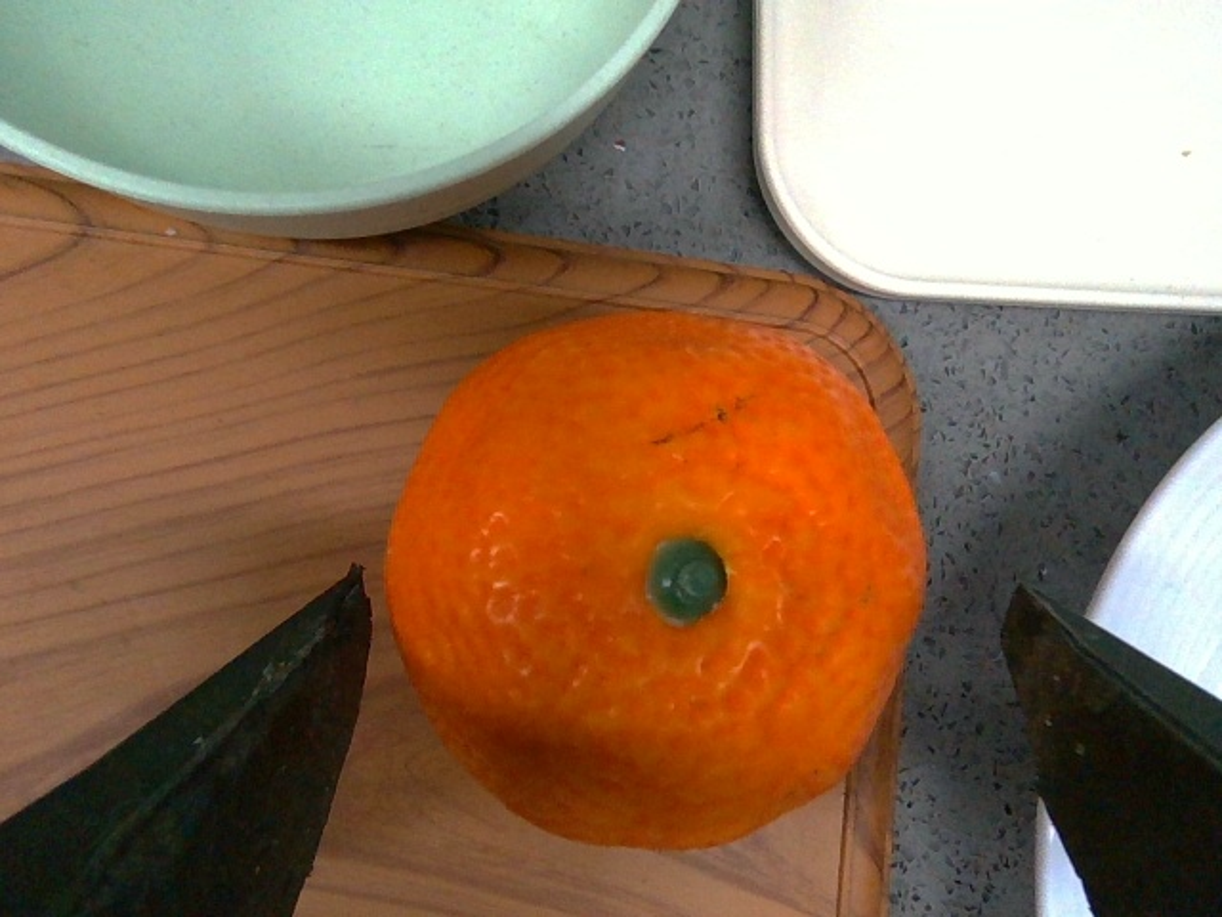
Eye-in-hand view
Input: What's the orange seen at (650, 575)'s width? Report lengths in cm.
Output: ~6.4 cm
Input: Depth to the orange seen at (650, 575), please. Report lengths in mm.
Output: ~79 mm
